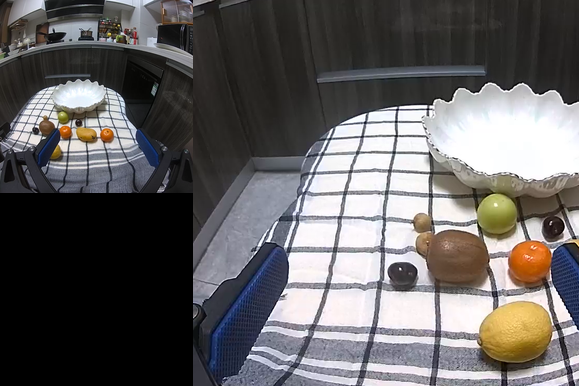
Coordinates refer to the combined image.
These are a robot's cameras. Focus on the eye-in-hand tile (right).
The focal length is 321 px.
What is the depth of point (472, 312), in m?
0.281
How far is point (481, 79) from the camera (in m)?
1.054
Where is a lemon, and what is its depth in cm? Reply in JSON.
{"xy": [516, 330], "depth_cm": 21.3}
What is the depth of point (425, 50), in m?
1.013
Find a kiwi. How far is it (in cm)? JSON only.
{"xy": [456, 256], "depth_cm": 29.3}
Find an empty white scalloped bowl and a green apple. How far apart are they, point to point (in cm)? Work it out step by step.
Empty white scalloped bowl: at (514, 142), depth ≈ 53.7 cm
Green apple: at (496, 212), depth ≈ 35.5 cm
Difference in the image plane ≈ 11.7 cm
Depth difference = 53.7 - 35.5 = 18.2 cm
Total distance = √(difference in the image plane² + depth difference²) = √(11.7² + 18.2²) = 21.6 cm
